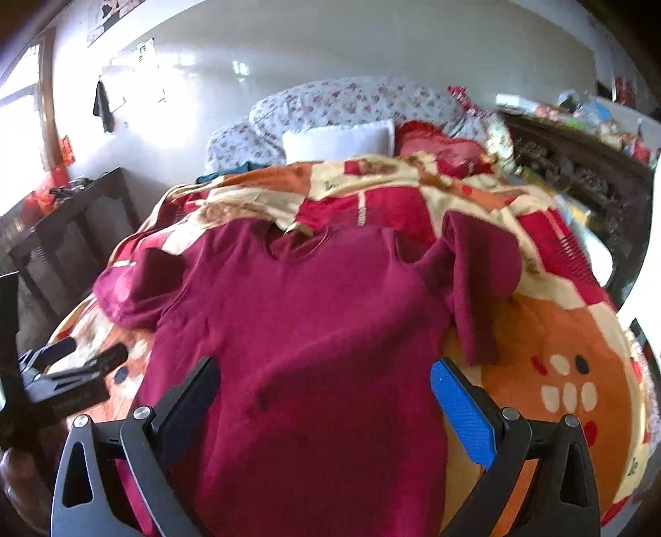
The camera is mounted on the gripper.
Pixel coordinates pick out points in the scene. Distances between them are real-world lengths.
Query: Measure the straight-line distance from the point at (444, 114) to the point at (332, 299). No need to be exact.
Result: 0.96 m
Query: What's the depth of the point at (122, 251) in this frame? No need to be exact.
Result: 0.49 m
Query: Tell me if the point at (359, 227) is nearer to the camera than 0.2 m. Return a boolean.
Result: false
Query: how about the point at (444, 114), is it farther than 2 m from the camera
Return a boolean.
Result: false
Query: How far away does the point at (357, 411) sit from the point where this was shot? No need to be exact.
Result: 0.20 m
